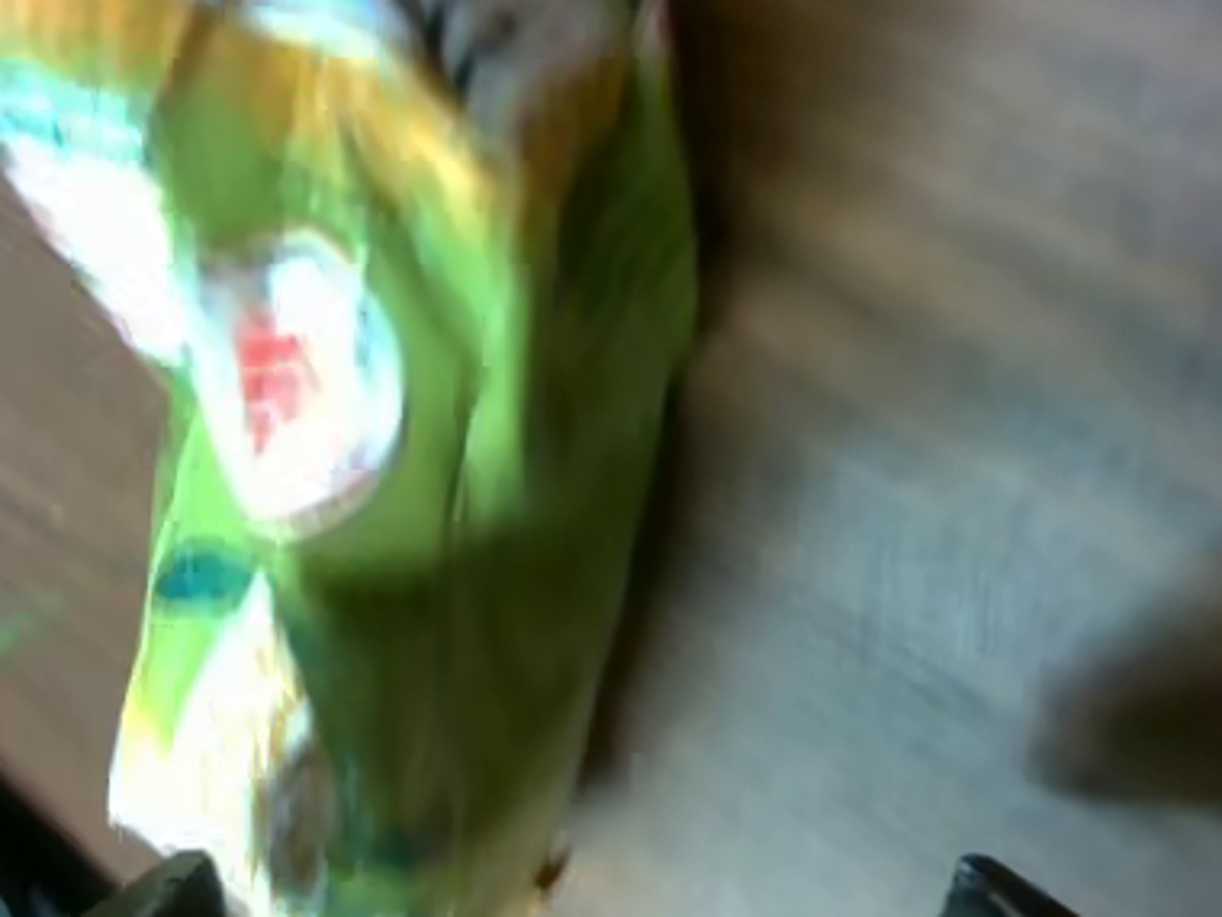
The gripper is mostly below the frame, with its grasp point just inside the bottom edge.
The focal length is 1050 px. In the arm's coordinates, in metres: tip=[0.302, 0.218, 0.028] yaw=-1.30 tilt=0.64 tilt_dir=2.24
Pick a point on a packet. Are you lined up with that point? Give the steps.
Packet: at (374, 239)
Spot straight below the gripper: (758, 673)
Gap right in the image ≈ -0.027 m
Gap up in the image ≈ 0.054 m
Image right, in the arm's axes = (cos(yaw), sin(yaw)) = (cos(-1.30), sin(-1.30)) = (0.267, -0.964)
Image up, in the arm's axes = (-sin(yaw), cos(yaw)) = (0.964, 0.267)
Move = gap right × image right + gap up × image up = -0.027 × (0.267, -0.964) + 0.054 × (0.964, 0.267) = (0.045, 0.040) m
Goal = tip + move = (0.302, 0.218) + (0.045, 0.040) = (0.347, 0.258) m
Length of the move = √(0.045² + 0.040²) = 0.060 m
Lined up (within 0.02 m)? 0.060 ≥ 0.02, so no
